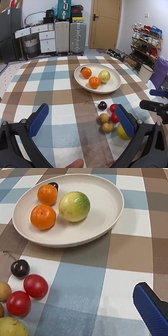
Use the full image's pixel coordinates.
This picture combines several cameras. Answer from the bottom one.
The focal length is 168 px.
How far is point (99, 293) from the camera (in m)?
0.231
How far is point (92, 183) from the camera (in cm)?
39.3
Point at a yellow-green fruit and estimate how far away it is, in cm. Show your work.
Location: (74, 206)
Endpoints: (60, 200), (88, 213)
Size in pixels = sqrt((88 - 60)^2 + (213 - 200)^2) = 31 px
Physical size ≈ 5.7 cm
Distance = focal length * physical size / size in pixels = 168 * 5.7 / 31 = 30.9 cm
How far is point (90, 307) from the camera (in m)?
0.218
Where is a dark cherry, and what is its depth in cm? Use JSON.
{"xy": [19, 268], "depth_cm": 25.8}
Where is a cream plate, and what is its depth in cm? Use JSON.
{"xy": [102, 200], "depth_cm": 35.5}
